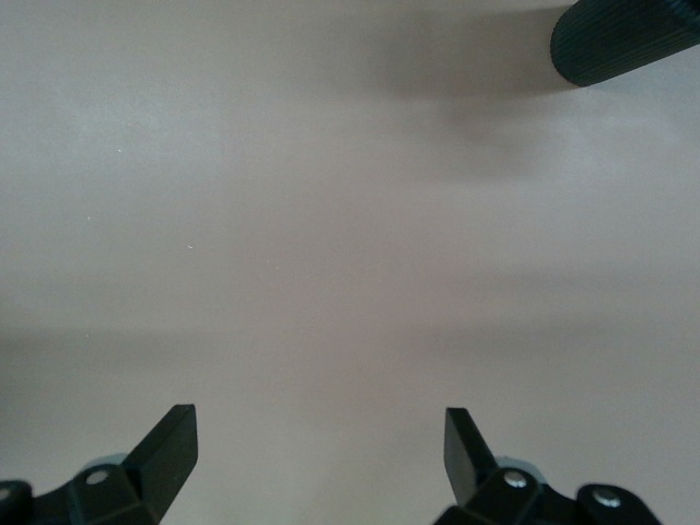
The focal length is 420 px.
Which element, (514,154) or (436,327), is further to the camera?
(436,327)

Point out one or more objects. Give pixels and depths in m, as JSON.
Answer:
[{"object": "dark ribbed cylinder", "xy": [623, 45], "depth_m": 0.396}]

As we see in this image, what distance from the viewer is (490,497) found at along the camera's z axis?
0.331 feet

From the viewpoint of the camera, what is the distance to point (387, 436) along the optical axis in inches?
23.93

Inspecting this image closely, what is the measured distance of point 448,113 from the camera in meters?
0.522

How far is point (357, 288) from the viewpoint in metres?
0.563

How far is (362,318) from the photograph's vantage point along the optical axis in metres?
0.571

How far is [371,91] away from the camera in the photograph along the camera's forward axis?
20.26 inches

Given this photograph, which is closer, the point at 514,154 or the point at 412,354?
the point at 514,154

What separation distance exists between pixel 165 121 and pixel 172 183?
0.074 m

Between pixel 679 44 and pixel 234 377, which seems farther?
pixel 234 377

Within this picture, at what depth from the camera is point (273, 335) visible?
57.3 cm

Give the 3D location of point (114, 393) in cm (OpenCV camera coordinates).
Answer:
(-33.2, 17.9, 58.3)

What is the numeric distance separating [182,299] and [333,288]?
0.201 meters

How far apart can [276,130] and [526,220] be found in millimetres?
340

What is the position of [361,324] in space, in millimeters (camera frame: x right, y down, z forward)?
(12, 81, 573)

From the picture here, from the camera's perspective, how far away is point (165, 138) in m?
0.519

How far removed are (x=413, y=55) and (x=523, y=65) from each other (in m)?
0.135
